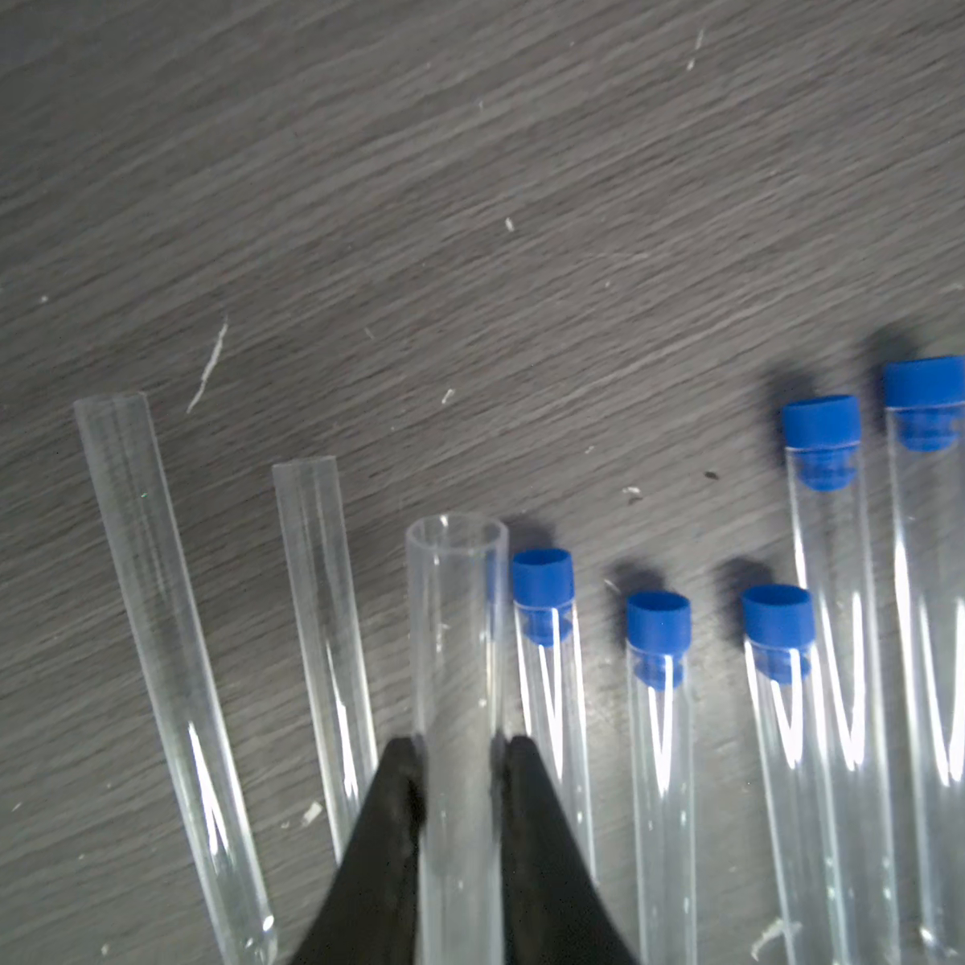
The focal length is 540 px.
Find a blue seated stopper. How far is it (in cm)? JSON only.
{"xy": [925, 385], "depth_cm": 12.7}
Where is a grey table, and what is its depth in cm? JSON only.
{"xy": [416, 209], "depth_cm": 13.5}
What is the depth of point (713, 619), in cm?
14.4
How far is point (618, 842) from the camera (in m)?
0.15
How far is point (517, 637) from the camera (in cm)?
14.3
